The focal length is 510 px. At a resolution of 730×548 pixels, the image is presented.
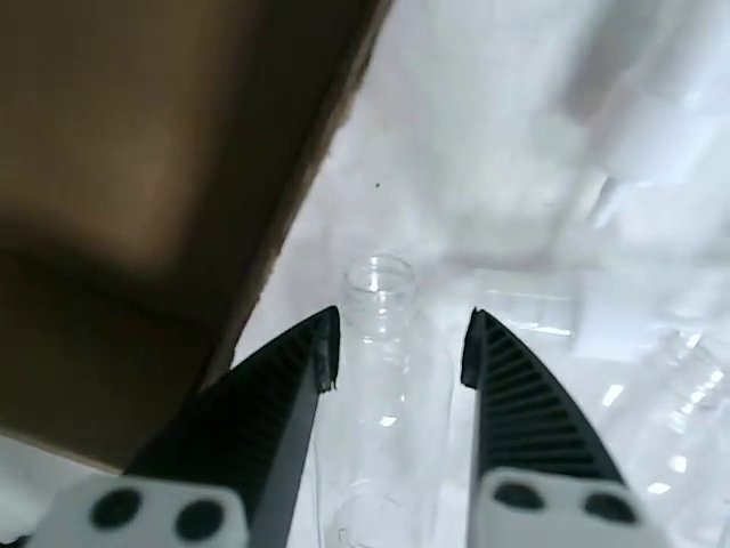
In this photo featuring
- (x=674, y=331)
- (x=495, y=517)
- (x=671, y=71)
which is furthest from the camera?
(x=674, y=331)

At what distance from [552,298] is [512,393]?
0.052 meters

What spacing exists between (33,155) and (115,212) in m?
0.025

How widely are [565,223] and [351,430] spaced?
102 mm

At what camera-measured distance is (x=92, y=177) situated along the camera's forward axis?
0.141 m

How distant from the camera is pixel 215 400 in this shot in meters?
0.103

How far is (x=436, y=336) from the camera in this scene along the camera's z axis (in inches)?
6.23

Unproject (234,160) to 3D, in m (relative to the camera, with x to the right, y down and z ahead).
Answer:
(-0.037, -0.030, 0.135)

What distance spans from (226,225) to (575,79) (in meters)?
0.097

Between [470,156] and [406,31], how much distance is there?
3.3cm

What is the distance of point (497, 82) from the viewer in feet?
0.400

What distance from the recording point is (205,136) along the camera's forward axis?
0.436ft

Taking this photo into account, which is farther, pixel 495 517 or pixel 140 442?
pixel 140 442

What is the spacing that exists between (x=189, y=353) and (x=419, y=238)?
0.076 metres

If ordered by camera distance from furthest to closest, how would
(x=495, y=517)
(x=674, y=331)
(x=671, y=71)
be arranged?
(x=674, y=331) > (x=671, y=71) > (x=495, y=517)

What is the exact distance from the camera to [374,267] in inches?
5.80

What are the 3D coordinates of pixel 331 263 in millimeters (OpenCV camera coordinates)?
(-12, -3, 148)

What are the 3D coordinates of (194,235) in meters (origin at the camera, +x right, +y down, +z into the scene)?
(-0.051, -0.011, 0.147)

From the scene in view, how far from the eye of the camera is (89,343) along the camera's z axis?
142mm

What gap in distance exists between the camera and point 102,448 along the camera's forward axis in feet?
0.399

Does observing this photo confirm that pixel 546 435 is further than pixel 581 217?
No

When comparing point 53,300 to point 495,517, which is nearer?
point 495,517

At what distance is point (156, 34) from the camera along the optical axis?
0.122 meters
